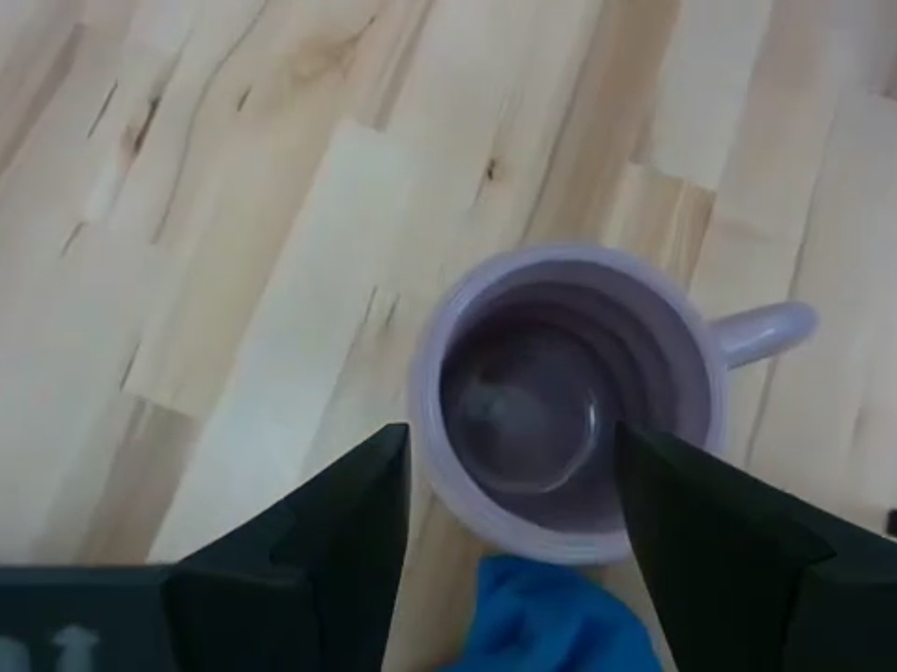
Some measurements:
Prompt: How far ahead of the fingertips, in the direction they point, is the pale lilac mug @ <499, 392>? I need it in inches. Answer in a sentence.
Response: Along where the gripper points, the separation between its tips and the pale lilac mug @ <499, 392> is 5 in.

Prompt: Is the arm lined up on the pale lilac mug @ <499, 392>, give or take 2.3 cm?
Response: No.

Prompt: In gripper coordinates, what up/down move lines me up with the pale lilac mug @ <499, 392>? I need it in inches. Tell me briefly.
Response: Move 2 in down.

